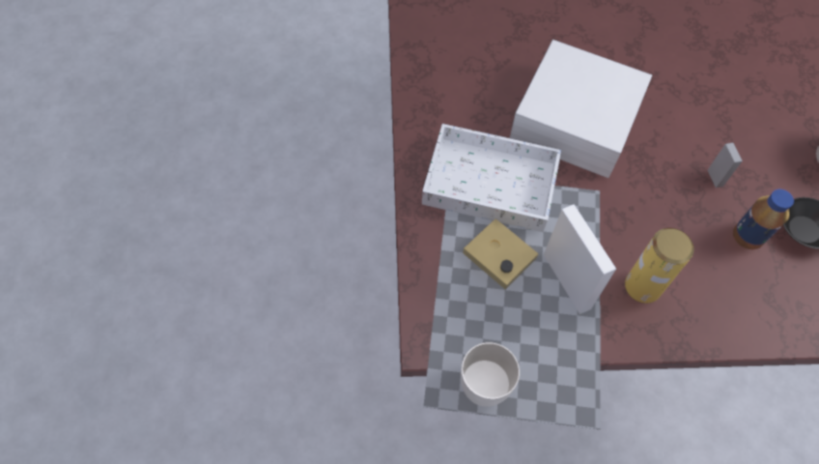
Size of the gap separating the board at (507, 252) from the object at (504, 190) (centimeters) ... 0.5
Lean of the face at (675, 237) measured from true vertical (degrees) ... 90
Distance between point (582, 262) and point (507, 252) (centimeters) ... 13.0
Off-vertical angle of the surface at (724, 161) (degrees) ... 0
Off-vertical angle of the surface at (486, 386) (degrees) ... 90
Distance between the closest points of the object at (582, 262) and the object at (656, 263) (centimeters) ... 6.1
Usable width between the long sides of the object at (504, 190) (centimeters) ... 11.9
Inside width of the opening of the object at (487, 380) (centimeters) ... 7.1
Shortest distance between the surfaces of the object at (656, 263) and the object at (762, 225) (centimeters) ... 14.5
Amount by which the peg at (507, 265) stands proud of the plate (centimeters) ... 0.8
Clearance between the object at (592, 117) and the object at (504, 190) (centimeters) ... 1.1
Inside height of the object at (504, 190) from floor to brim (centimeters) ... 3.3
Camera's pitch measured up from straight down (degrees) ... 29
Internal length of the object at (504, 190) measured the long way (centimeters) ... 17.8
